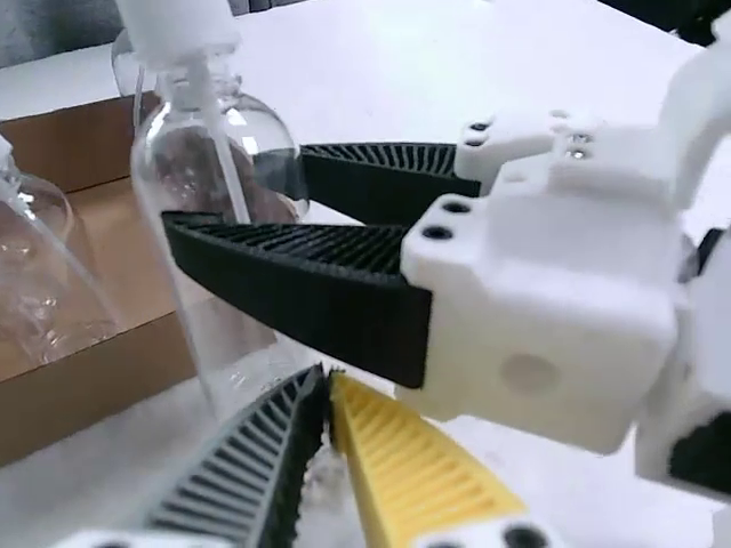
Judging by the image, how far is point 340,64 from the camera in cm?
43.8

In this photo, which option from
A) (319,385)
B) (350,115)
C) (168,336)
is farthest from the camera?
(350,115)

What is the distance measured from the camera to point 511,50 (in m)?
0.452

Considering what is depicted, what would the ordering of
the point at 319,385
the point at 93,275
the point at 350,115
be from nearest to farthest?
1. the point at 319,385
2. the point at 93,275
3. the point at 350,115

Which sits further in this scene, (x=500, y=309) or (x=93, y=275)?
(x=93, y=275)

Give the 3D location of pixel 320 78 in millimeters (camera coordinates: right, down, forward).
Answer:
(-39, -162, 425)

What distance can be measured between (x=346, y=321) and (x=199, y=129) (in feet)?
0.208

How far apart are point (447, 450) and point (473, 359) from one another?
19mm

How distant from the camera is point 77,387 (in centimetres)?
20.2

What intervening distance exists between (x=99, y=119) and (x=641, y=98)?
39.3 centimetres

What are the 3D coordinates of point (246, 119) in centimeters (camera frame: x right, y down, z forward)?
(-3.0, -3.9, 12.8)

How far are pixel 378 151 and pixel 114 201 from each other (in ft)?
0.792

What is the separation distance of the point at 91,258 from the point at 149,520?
0.834ft

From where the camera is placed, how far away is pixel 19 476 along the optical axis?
213mm

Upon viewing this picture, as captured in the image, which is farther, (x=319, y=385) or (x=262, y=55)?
(x=262, y=55)

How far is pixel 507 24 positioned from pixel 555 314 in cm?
48.3

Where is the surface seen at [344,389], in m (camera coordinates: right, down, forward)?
(-0.005, 0.026, 0.119)

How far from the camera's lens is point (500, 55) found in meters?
0.448

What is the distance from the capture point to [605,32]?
0.481 metres

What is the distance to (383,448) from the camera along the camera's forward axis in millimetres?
99

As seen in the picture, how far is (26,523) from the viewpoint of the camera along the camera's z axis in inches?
7.94

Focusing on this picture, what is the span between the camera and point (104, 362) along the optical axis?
7.93 inches

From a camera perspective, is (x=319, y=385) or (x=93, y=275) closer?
(x=319, y=385)
